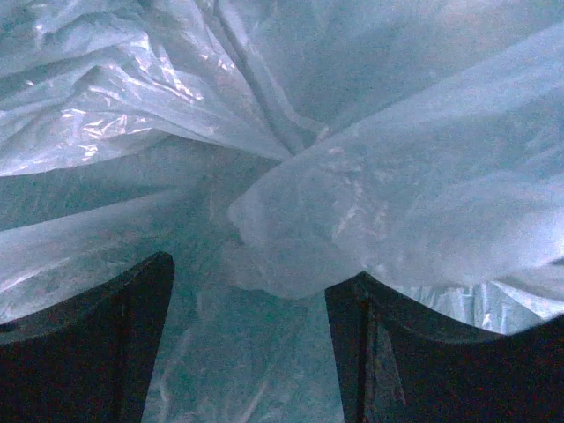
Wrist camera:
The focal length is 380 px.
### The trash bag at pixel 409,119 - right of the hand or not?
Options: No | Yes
Yes

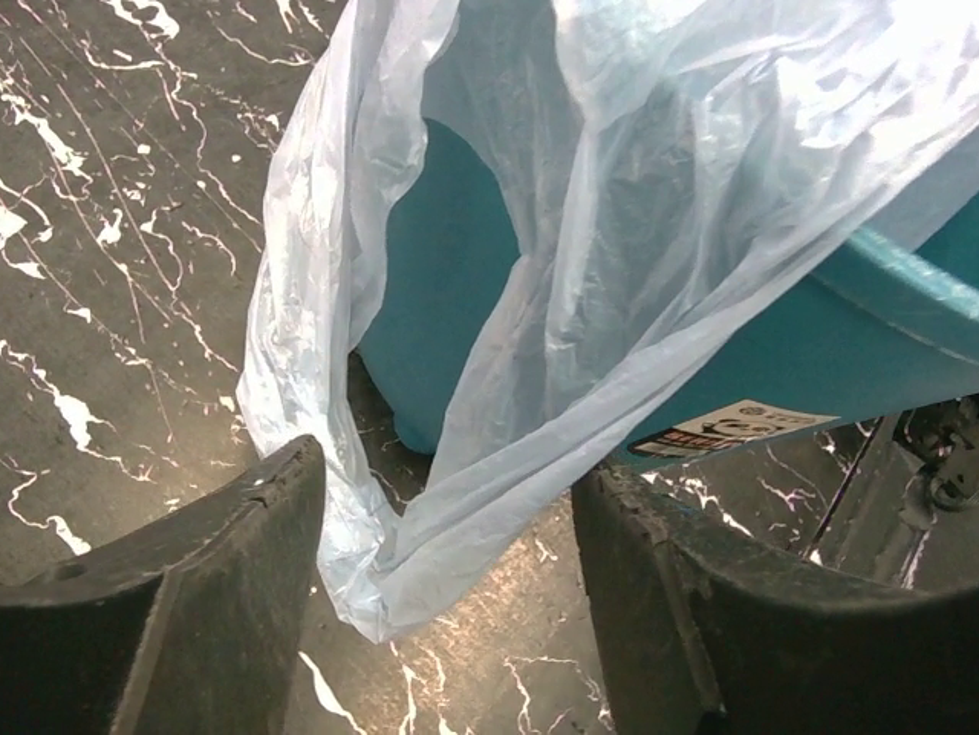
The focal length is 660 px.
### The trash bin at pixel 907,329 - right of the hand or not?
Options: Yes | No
Yes

